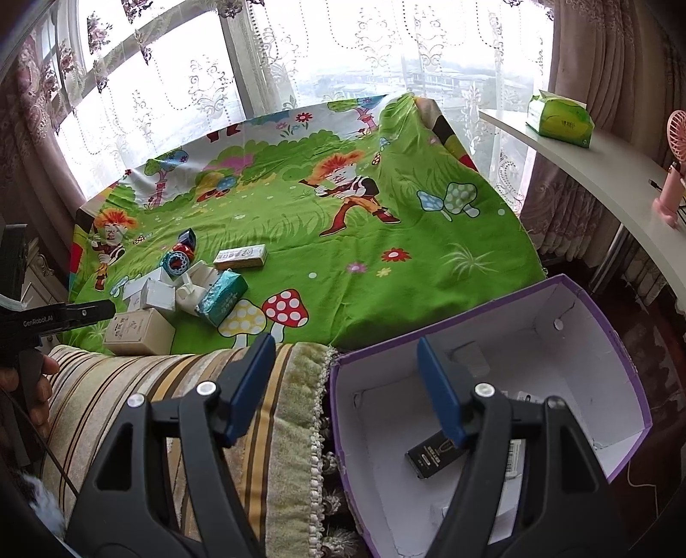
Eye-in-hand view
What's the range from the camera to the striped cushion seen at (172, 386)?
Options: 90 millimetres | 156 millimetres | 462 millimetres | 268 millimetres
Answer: 156 millimetres
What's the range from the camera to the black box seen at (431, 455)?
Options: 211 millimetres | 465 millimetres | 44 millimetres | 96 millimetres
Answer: 211 millimetres
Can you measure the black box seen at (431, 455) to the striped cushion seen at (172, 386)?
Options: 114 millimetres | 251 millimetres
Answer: 251 millimetres
